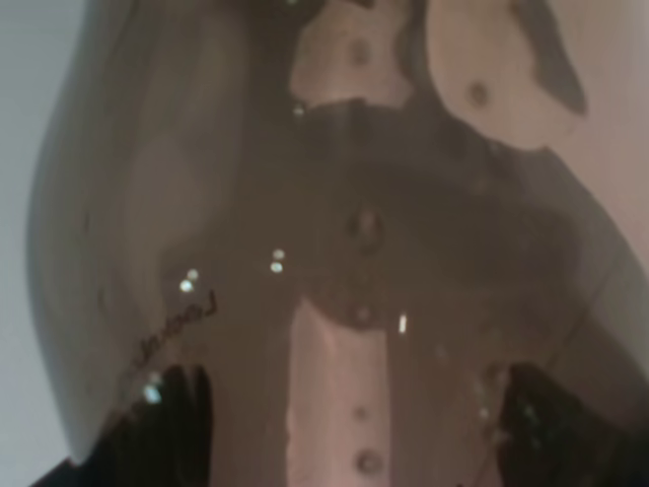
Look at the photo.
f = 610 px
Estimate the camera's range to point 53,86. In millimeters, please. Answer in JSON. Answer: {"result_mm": 306}
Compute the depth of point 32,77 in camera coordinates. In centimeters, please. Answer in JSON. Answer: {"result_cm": 30.7}
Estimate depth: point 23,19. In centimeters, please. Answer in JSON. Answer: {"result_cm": 31.0}
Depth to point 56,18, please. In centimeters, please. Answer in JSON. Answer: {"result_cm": 31.1}
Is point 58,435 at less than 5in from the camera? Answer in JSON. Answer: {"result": false}
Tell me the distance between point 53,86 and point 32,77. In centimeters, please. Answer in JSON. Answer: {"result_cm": 1.2}
